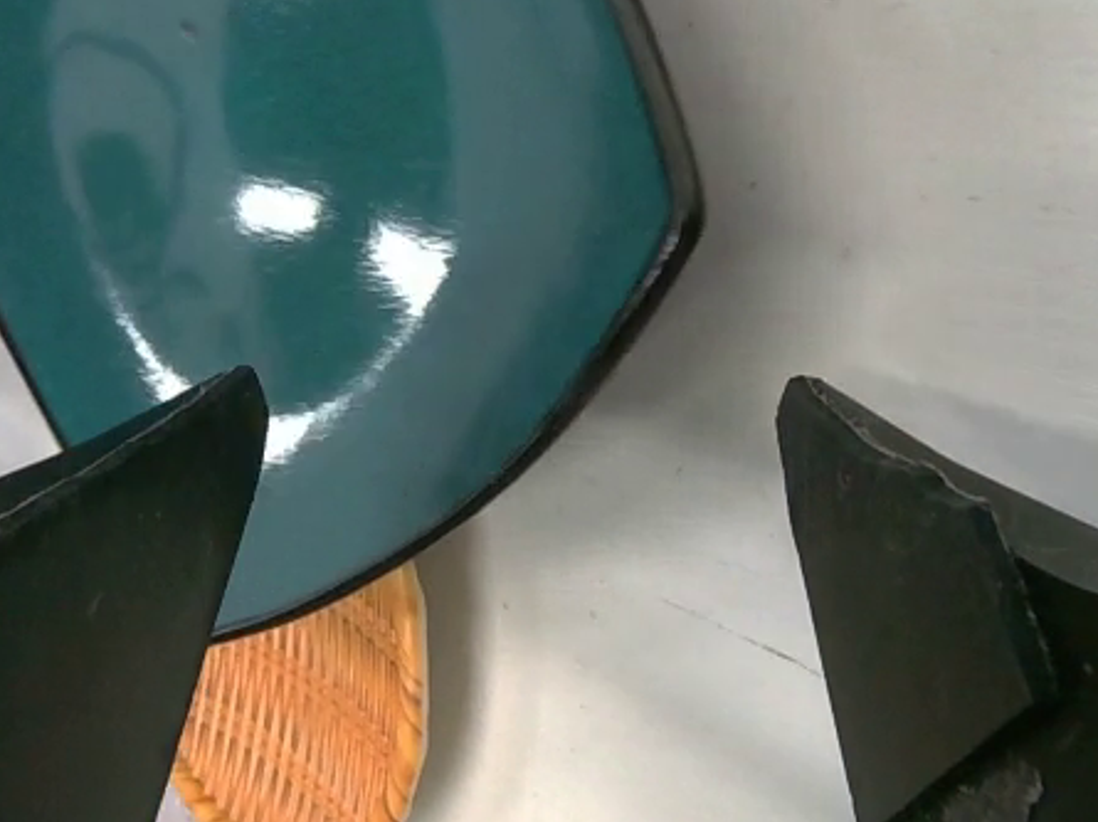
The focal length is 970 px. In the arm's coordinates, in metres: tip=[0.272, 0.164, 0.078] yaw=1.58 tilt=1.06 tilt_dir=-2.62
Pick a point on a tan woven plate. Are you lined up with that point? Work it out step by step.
Tan woven plate: at (299, 756)
Going straight down, the gripper lands at: (552, 392)
Gap right in the image ≈ -0.141 m
Gap up in the image ≈ -0.126 m
Image right, in the arm's axes = (cos(yaw), sin(yaw)) = (cos(1.58), sin(1.58)) = (-0.009, 1.000)
Image up, in the arm's axes = (-sin(yaw), cos(yaw)) = (-1.000, -0.009)
Move = gap right × image right + gap up × image up = -0.141 × (-0.009, 1.000) + (-0.126) × (-1.000, -0.009) = (0.127, -0.140) m
Goal = tip + move = (0.272, 0.164) + (0.127, -0.140) = (0.399, 0.024) m
Distance to move = √(0.127² + (-0.140)²) = 0.189 m
Lined up (within 0.02 m)? 0.189 ≥ 0.02, so no
